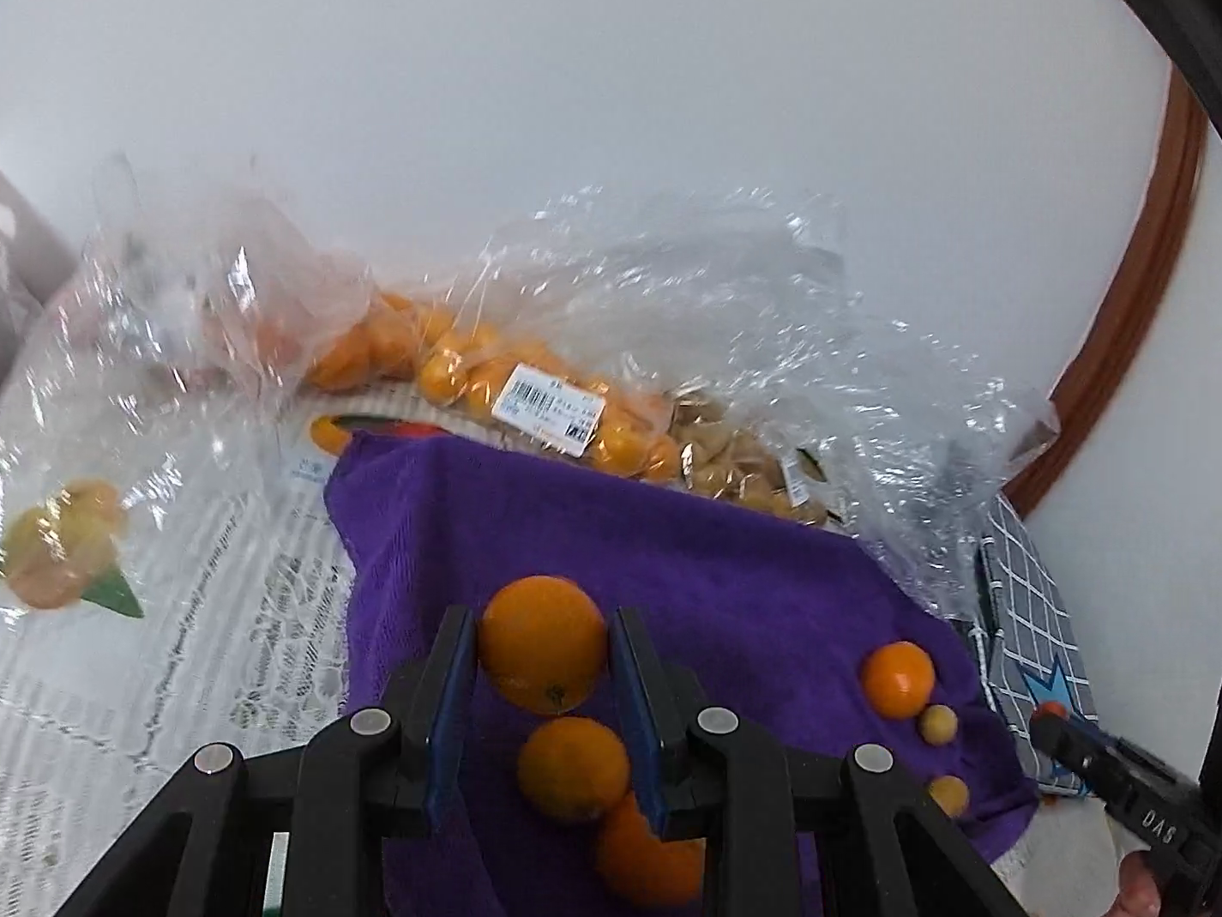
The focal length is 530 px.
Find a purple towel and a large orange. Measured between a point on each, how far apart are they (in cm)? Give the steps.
Purple towel: at (775, 610), depth ~ 26.0 cm
Large orange: at (542, 633), depth ~ 10.7 cm
Difference in the image plane ~ 13.1 cm
Depth difference = 26.0 - 10.7 = 15.3 cm
Straight-line distance = sqrt(difference in the image plane**2 + depth difference**2) = sqrt(13.1**2 + 15.3**2) = 20.1 cm
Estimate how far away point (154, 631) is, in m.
0.14
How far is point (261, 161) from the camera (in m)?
0.28
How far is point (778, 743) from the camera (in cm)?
6.9
